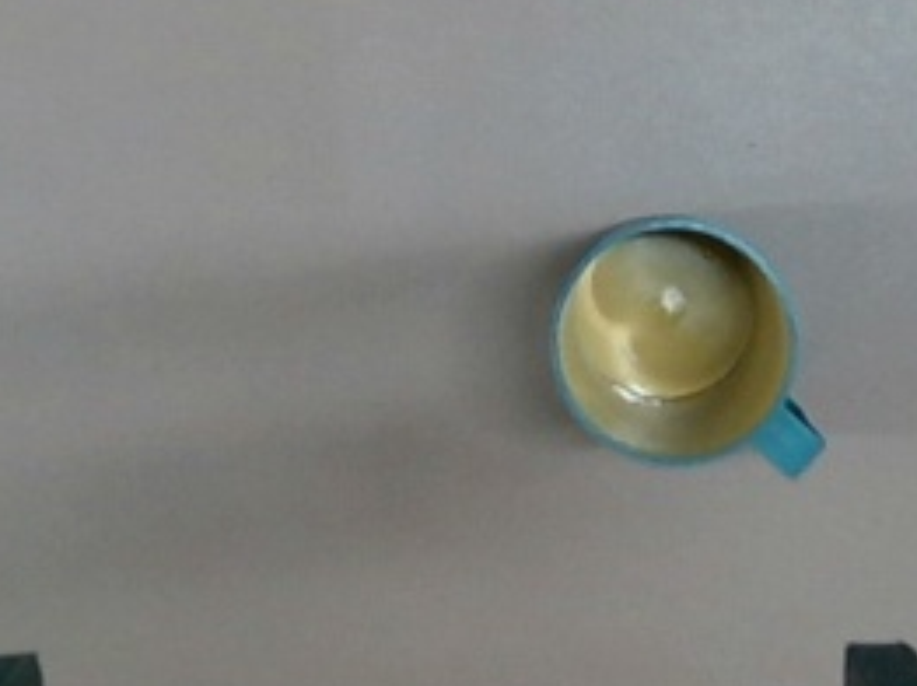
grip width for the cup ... 3.8 inches
